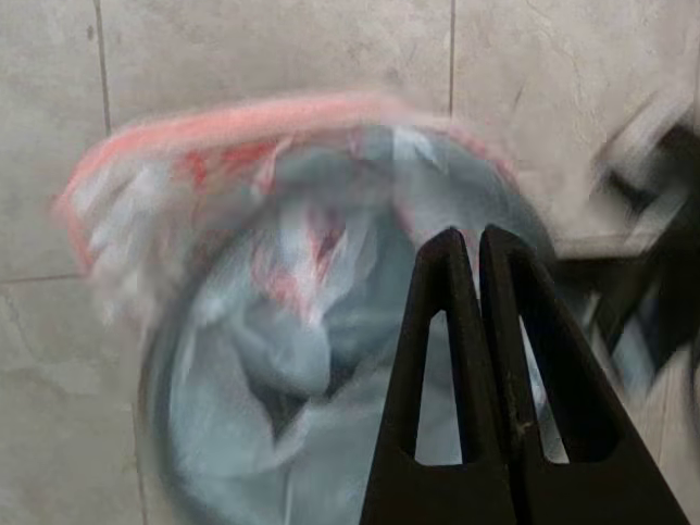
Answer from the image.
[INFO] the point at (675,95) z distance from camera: 29 inches.
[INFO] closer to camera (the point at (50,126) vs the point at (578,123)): The point at (50,126).
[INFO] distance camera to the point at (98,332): 25 inches.
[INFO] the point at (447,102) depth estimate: 27 inches.
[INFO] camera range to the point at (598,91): 28 inches.
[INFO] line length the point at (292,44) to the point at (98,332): 12 inches.
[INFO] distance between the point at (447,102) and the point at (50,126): 14 inches.
